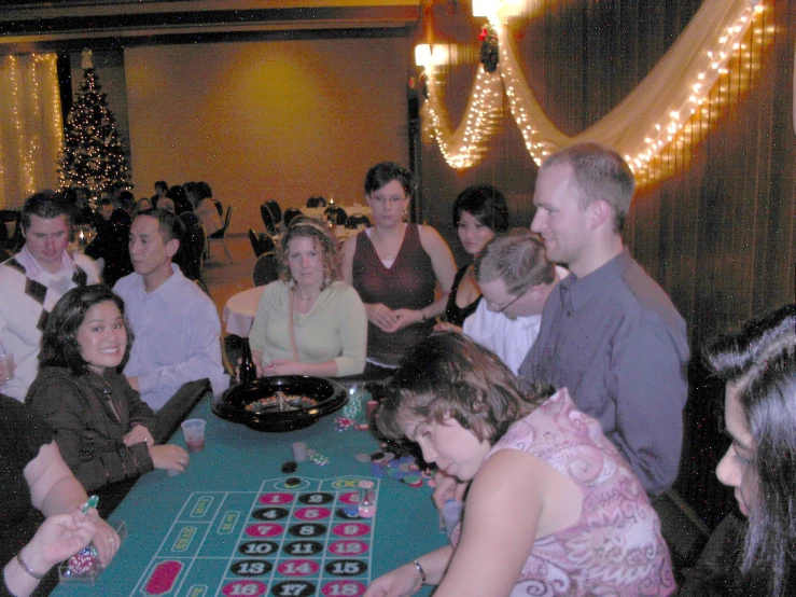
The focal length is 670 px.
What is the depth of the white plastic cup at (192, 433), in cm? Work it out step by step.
Edges: (193, 418), (193, 452)
True size ≈ 10.5 cm
Size in the image = 452 - 418 = 34 px
Depth = focal length · true size / size in the image = 670 · 10.5 / 34 = 206.9 cm
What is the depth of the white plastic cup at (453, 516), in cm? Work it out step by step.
Edges: (454, 499), (449, 539)
True size ≈ 8.8 cm
Size in the image = √((454 - 449)² + (539 - 499)²) = 40 px
Depth = focal length · true size / size in the image = 670 · 8.8 / 40 = 147.4 cm
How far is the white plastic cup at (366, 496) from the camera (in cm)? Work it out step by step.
Edges: (367, 480), (366, 518)
True size ≈ 9.6 cm
Size in the image = √((367 - 366)² + (518 - 480)²) = 38 px
Depth = focal length · true size / size in the image = 670 · 9.6 / 38 = 169.3 cm
